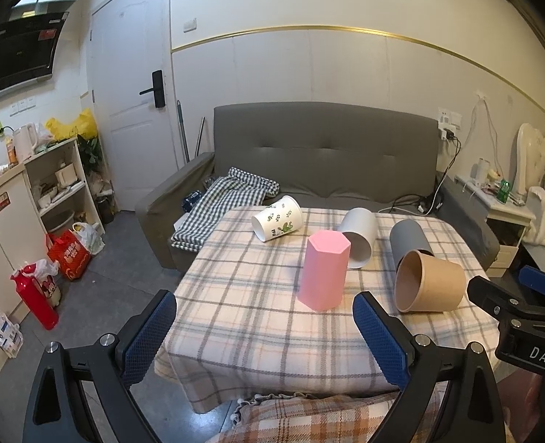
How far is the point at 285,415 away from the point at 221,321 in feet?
0.494

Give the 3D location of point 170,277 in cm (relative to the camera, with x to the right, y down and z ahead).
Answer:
(-52.1, 28.1, 103.5)

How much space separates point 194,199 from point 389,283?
33.31 inches

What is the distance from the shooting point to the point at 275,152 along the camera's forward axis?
3.434ft

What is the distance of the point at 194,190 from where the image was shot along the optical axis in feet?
3.390

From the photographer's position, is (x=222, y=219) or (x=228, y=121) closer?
(x=222, y=219)

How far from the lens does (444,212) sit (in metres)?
0.811

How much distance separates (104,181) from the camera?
1.567 meters

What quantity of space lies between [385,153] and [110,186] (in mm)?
2056

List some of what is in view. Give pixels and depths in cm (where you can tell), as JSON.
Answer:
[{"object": "pink hexagonal cup", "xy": [323, 271], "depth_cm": 25.5}, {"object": "checked cloth", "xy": [221, 206]}, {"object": "plaid-covered table", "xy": [258, 330], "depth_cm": 25.7}, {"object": "brown paper cup", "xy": [430, 282], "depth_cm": 21.9}, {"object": "light grey cup", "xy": [358, 236]}, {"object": "dark grey cup", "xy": [409, 239], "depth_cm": 30.9}]

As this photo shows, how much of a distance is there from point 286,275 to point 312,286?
8.0 centimetres

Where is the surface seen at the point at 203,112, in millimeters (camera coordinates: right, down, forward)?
(-389, -634, 1142)

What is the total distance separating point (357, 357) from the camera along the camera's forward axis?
0.214m

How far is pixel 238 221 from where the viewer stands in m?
0.487

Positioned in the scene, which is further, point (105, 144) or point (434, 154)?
point (105, 144)

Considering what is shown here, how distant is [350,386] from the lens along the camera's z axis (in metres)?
0.188

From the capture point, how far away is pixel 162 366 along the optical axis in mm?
241

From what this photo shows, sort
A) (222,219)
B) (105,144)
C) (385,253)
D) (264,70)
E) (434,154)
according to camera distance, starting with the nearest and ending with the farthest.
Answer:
1. (385,253)
2. (222,219)
3. (434,154)
4. (264,70)
5. (105,144)
